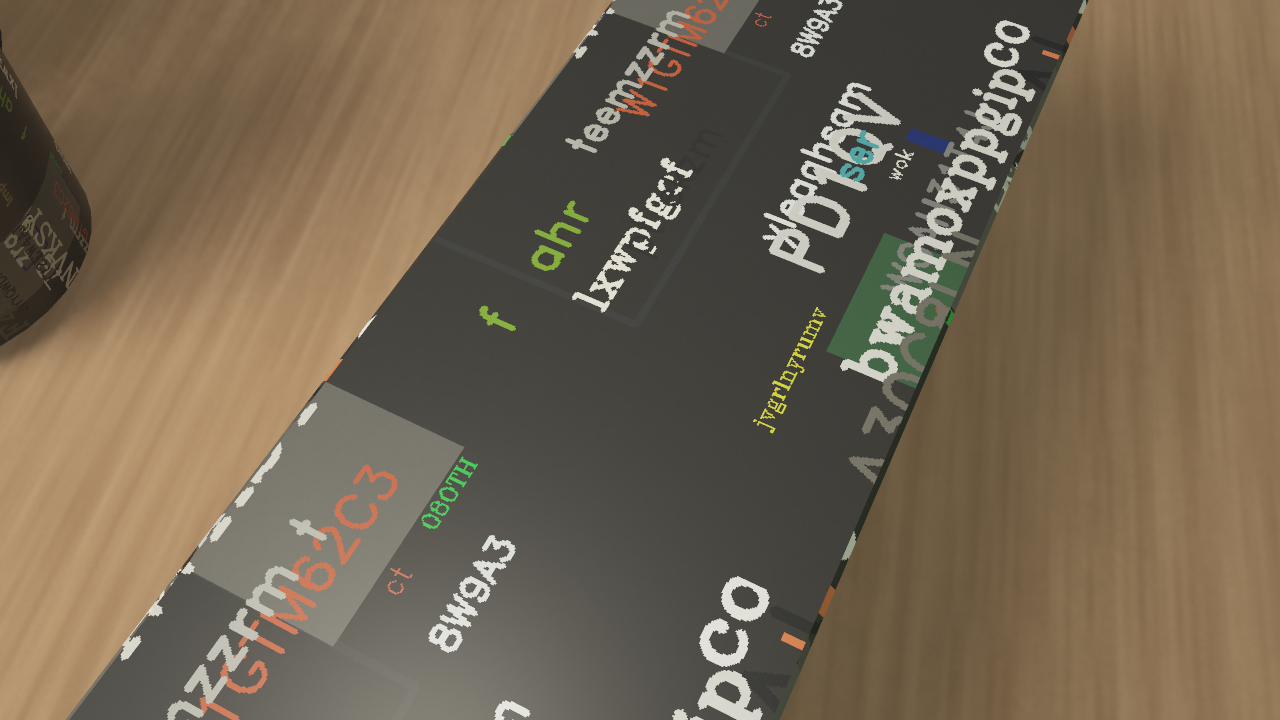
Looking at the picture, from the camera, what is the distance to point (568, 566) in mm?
144

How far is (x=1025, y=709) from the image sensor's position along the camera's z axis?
0.682ft

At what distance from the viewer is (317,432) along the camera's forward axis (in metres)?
0.15

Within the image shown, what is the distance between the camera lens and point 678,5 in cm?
19.9

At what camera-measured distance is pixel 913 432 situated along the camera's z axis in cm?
23.8

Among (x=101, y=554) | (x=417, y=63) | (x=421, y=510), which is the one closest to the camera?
(x=421, y=510)

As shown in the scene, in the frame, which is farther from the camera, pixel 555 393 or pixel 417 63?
pixel 417 63

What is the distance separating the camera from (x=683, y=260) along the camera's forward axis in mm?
170

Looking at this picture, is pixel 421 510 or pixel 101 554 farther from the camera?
pixel 101 554

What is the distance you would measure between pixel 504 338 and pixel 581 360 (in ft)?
0.04

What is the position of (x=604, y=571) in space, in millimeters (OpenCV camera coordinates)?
(-4, 26, 144)

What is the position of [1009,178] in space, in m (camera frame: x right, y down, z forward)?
(0.058, -0.028, 0.180)

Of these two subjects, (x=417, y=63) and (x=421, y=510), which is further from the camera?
(x=417, y=63)

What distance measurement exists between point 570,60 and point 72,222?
121 mm

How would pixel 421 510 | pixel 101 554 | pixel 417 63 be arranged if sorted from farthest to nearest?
pixel 417 63 > pixel 101 554 > pixel 421 510

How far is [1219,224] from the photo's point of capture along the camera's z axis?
0.27 meters

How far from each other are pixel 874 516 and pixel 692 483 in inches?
3.45

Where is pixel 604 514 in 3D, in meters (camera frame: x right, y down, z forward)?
(-0.005, 0.020, 0.148)

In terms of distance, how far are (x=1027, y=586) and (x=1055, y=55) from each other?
0.10 m

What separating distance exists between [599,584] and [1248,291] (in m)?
0.19

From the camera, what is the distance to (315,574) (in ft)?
0.47

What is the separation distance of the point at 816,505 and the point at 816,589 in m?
0.01

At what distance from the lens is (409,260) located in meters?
0.26
